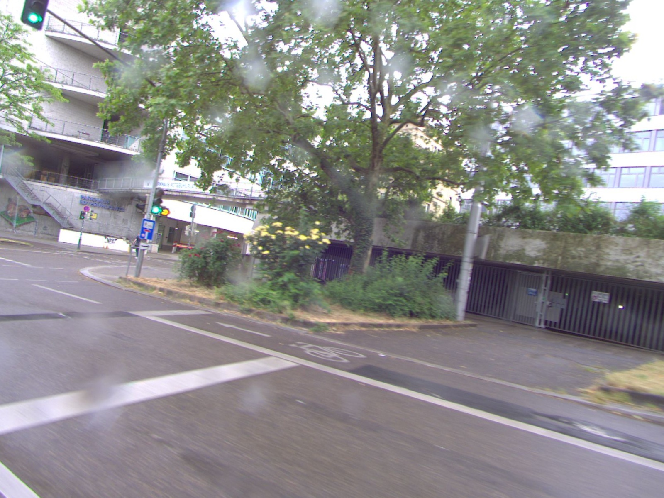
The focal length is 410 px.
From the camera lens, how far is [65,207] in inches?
1476

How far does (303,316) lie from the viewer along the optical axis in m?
9.66

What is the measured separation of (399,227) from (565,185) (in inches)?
348

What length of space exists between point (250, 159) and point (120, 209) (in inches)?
887

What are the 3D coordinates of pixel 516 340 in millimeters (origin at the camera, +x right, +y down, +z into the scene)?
(5728, 2736, 12519)

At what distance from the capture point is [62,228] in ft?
115

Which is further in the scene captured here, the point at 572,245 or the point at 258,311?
the point at 572,245

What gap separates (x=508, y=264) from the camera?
18253mm

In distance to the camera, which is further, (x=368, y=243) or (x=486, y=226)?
(x=486, y=226)

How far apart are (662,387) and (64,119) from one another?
45.7m

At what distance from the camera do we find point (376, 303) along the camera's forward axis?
12.2 m

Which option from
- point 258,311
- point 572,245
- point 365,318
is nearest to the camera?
point 258,311

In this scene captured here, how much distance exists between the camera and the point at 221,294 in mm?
10889

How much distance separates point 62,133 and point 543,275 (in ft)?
135

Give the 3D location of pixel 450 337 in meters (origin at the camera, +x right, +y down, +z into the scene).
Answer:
(3.21, 2.31, 10.94)

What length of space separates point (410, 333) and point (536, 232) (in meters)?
10.1

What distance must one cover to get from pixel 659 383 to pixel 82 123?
45686 mm

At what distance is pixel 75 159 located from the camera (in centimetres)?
4466

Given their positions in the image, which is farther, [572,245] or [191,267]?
[572,245]

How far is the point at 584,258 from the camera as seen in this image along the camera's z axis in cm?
1626

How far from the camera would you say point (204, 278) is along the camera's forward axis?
13238 millimetres

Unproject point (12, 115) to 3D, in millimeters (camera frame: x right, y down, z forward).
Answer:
(-23870, -9561, 31404)

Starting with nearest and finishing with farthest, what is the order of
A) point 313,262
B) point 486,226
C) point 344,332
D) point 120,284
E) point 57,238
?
point 344,332 < point 313,262 < point 120,284 < point 486,226 < point 57,238
